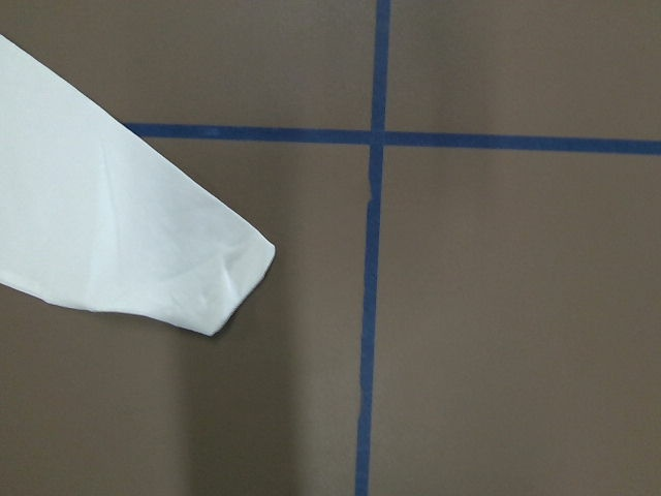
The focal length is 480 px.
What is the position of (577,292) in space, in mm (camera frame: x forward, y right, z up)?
(345, 178, -34)

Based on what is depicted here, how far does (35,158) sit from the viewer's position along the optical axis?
0.355 metres

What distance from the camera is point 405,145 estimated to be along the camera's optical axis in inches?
13.53

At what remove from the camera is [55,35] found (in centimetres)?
35.0

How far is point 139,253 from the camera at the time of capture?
353mm

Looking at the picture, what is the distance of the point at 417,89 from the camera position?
34.1 cm

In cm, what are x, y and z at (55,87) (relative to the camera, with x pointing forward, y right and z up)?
(35.1, -20.4, 11.7)

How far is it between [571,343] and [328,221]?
7.77 inches

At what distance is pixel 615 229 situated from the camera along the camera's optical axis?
341mm

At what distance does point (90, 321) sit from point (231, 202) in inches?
5.59

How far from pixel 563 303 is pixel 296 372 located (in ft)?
0.659

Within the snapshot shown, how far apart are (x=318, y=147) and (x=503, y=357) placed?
0.204 m

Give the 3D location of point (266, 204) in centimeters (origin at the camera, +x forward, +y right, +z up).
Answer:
(35.1, -4.8, 3.1)

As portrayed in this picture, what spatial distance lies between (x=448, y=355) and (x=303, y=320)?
0.110 m

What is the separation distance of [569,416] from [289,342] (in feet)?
0.698

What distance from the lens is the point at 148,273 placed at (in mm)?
351

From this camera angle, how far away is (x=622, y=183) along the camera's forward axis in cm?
33.9

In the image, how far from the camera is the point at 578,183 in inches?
13.39
